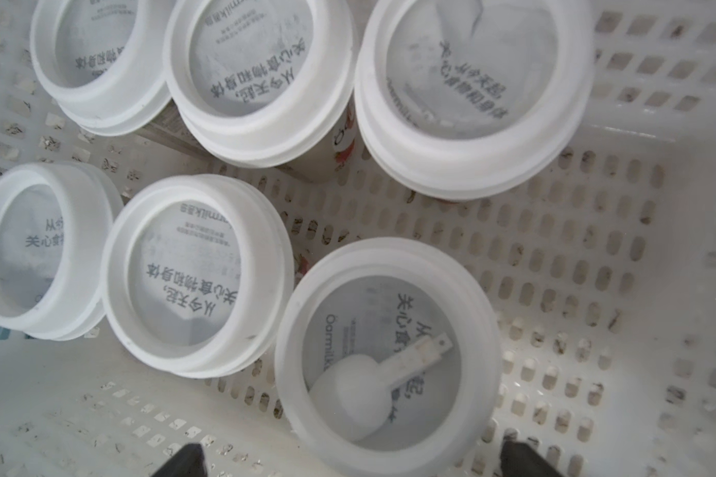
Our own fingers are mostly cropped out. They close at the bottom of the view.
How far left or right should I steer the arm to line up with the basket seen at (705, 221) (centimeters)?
right: 14.9 centimeters
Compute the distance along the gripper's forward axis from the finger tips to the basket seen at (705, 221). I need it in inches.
around 3.0 inches
